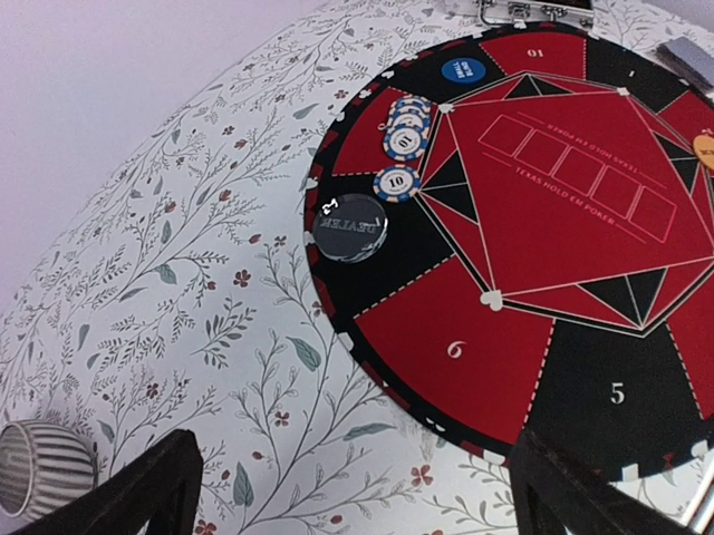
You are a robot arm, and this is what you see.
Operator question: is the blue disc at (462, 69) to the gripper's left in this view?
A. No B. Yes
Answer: A
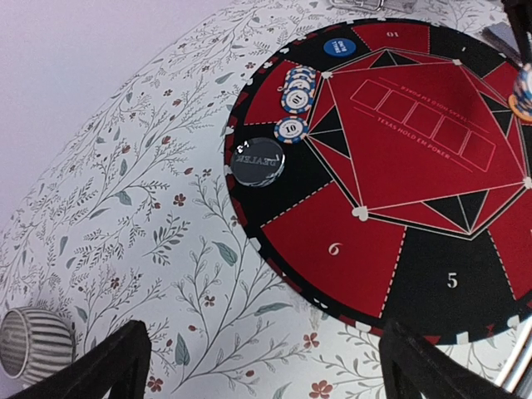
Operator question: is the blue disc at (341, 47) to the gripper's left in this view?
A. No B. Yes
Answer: A
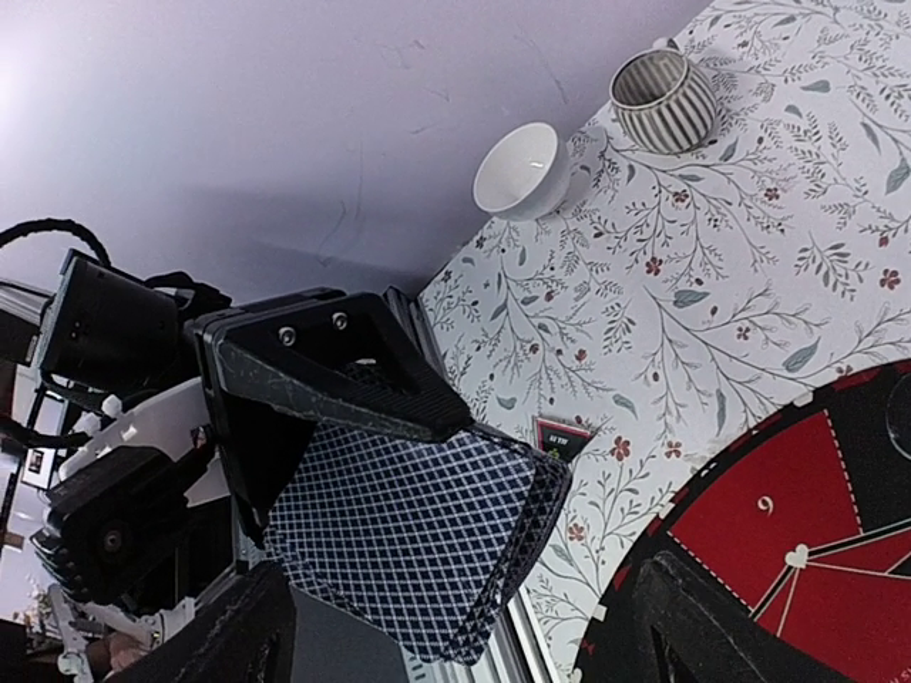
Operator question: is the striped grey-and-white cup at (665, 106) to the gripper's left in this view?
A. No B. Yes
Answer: A
